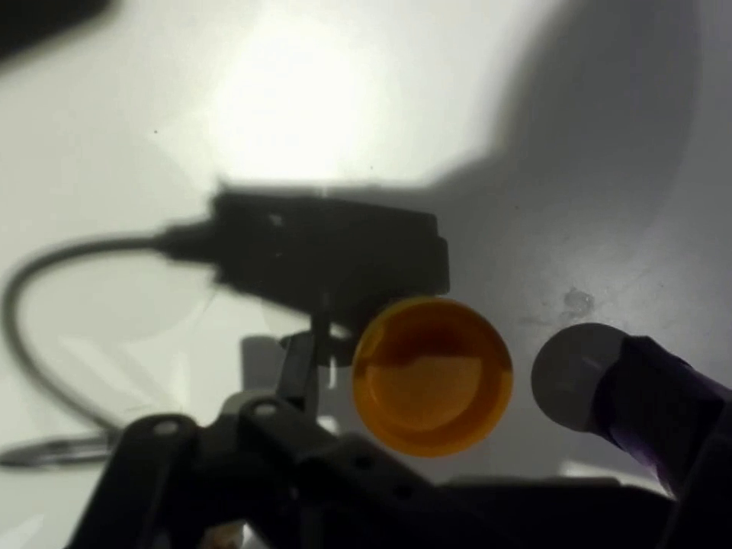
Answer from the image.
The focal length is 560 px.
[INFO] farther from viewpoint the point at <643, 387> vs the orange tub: The orange tub
